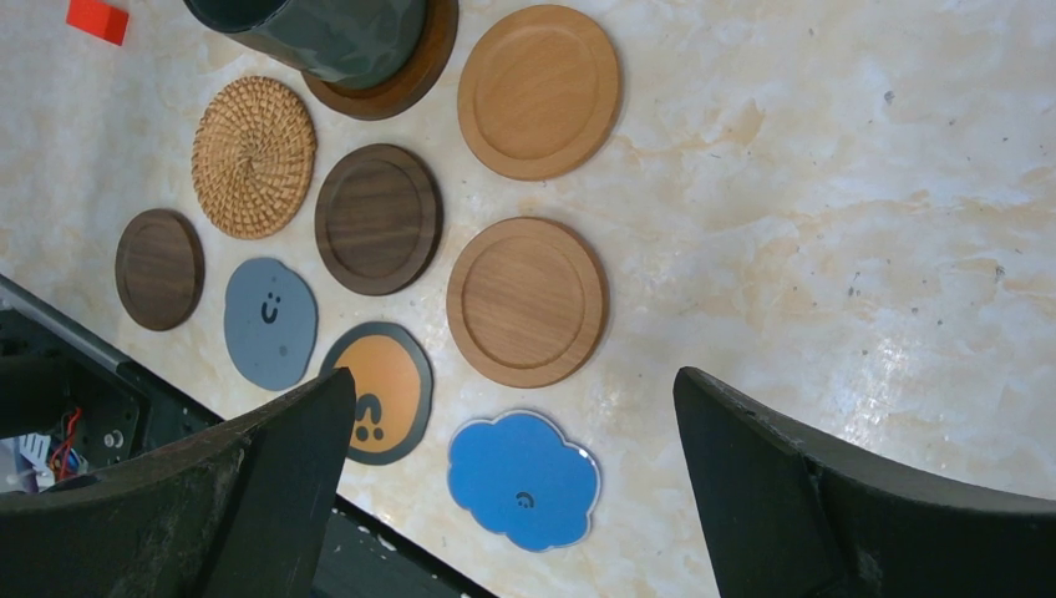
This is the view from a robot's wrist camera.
[request] Estimate the blue coaster's real width, not how big it looks in the image.
A) 9 centimeters
B) 5 centimeters
[reply] A
[request] Give the depth of the blue coaster relative to the camera.
A) 19 centimeters
B) 29 centimeters
[reply] B
